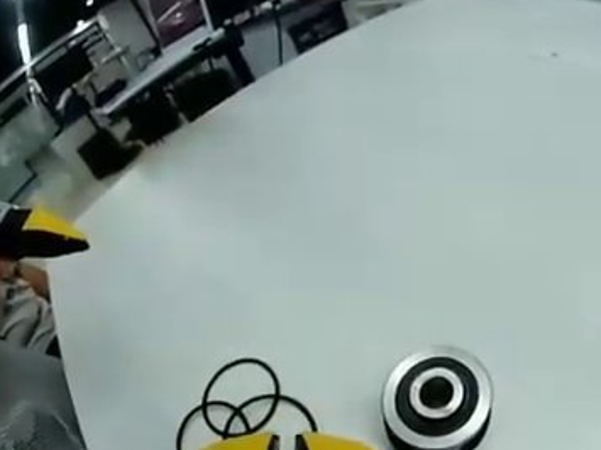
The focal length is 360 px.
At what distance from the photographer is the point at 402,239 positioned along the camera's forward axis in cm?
20.1

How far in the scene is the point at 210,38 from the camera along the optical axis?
0.569m

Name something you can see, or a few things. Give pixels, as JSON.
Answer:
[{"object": "dark outer band", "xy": [437, 401]}]

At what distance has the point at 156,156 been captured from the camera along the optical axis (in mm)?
511

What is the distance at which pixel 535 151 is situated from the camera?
0.701ft

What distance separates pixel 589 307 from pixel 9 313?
93.2 centimetres

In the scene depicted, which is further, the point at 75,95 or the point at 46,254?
the point at 75,95

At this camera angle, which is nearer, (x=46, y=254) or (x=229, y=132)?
(x=46, y=254)

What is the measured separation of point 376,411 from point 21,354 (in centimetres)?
28.2

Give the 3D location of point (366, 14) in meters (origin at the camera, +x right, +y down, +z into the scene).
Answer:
(0.364, -1.156, 1.693)

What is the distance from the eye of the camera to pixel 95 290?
291 millimetres

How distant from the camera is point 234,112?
1.689 ft

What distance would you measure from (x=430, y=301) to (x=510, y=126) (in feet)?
0.592

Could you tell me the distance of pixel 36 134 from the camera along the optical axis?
3.702 meters

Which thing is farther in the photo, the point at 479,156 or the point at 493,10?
the point at 493,10

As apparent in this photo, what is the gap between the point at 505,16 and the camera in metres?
0.516

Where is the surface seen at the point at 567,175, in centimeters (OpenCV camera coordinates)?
(17.5, -3.7, 18.6)

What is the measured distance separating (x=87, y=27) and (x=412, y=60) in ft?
16.855
